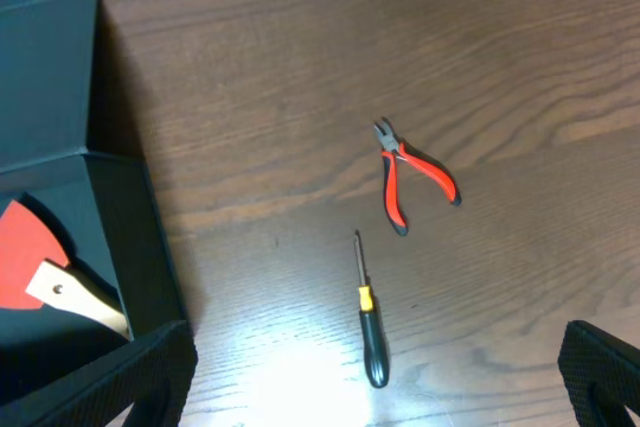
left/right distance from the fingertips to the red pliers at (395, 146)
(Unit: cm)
Right: 1.7 cm.
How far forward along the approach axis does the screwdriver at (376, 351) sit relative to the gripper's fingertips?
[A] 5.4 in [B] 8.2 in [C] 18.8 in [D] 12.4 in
B
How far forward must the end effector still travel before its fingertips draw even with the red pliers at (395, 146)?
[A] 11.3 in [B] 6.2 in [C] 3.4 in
A
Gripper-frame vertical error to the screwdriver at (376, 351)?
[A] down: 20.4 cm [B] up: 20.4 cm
A
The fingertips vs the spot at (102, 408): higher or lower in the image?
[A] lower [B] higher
B
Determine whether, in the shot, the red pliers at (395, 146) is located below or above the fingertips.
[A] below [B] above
B
